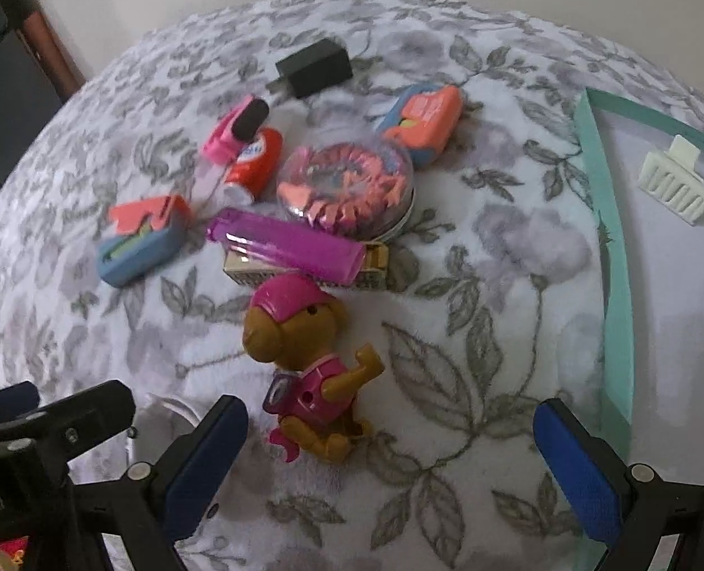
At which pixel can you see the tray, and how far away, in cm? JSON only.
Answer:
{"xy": [613, 295], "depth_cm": 12.9}

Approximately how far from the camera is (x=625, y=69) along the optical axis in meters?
0.228

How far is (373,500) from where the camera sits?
0.421ft

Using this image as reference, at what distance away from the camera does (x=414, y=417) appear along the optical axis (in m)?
0.141

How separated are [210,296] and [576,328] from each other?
0.196m

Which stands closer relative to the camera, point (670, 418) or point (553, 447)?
point (553, 447)

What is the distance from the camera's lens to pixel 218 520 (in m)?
0.133

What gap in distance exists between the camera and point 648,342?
5.02 inches

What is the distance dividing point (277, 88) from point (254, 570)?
347 mm

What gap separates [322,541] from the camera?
0.123 meters

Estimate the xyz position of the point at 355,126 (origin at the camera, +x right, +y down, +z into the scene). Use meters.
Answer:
(0.001, -0.112, 0.225)

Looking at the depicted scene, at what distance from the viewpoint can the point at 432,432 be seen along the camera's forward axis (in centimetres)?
13.7

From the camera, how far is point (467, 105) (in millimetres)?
220

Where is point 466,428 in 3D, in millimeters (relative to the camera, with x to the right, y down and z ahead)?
(49, 63, 135)

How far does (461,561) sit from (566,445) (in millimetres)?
82

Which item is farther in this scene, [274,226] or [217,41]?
[217,41]

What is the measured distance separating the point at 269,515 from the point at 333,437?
0.192 ft

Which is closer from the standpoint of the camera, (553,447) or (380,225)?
(553,447)
